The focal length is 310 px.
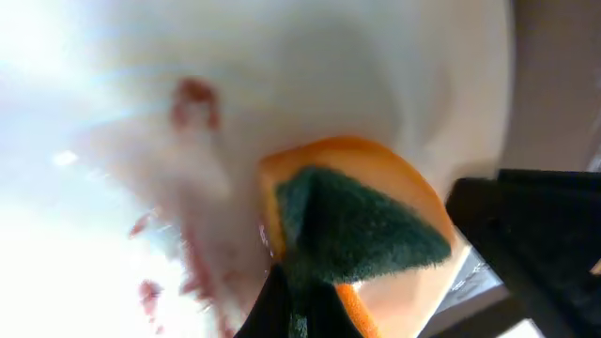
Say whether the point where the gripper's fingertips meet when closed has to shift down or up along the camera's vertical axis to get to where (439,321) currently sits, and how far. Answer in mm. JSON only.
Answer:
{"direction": "down", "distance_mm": 58}

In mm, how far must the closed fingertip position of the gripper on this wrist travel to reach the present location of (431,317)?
122

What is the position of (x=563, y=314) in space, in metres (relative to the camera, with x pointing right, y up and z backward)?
(0.075, -0.042, -0.086)

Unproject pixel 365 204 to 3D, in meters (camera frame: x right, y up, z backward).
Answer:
(0.018, -0.009, -0.084)

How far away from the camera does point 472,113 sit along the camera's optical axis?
0.119 meters

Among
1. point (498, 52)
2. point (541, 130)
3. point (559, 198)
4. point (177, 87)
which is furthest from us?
point (541, 130)

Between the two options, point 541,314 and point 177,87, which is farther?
point 541,314

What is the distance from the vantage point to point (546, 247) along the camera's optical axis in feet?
0.298

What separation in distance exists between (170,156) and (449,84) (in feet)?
0.309

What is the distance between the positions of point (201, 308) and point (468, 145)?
11.7cm

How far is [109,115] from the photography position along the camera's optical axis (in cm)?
6.1

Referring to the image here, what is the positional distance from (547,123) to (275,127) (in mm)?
145

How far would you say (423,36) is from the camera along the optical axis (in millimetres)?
93

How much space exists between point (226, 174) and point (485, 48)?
100 mm

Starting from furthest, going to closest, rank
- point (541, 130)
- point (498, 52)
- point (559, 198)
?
point (541, 130), point (498, 52), point (559, 198)

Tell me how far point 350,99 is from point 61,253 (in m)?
0.081

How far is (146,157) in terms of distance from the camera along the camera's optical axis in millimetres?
67

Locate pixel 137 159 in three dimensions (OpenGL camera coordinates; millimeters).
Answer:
(-36, 2, -67)

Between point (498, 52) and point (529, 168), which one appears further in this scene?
point (529, 168)

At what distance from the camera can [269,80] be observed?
2.97 inches

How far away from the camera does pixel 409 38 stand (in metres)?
0.091

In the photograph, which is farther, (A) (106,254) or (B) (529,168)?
(B) (529,168)

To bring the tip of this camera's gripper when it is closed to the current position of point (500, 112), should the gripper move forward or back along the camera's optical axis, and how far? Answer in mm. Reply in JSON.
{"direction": "forward", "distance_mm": 32}

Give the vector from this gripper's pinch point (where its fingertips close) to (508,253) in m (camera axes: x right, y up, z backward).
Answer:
(0.068, 0.007, -0.002)

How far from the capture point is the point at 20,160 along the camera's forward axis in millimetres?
57

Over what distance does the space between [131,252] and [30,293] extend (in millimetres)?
21

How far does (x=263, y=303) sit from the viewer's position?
0.067m
